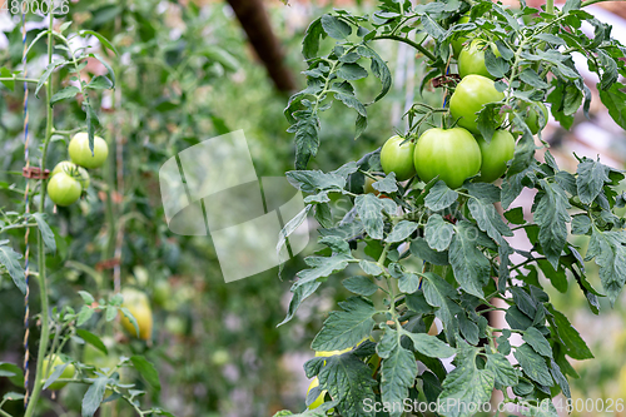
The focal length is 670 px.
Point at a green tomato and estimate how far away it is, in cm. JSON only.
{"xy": [447, 155], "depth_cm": 70.6}
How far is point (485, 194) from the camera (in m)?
0.71
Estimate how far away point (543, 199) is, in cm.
69.1
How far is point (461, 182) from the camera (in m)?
0.72
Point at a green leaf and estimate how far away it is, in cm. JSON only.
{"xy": [552, 221], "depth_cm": 67.9}
